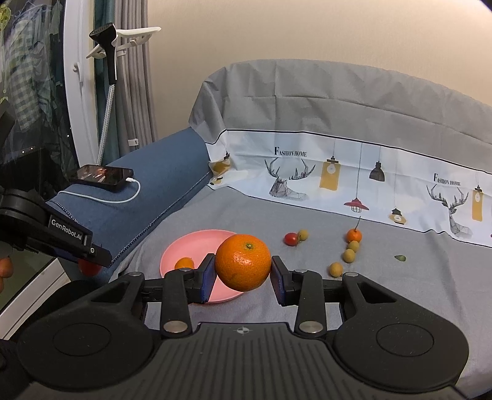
the large orange mandarin distance from lens = 12.2 cm
the large orange mandarin_width = 3.2 cm
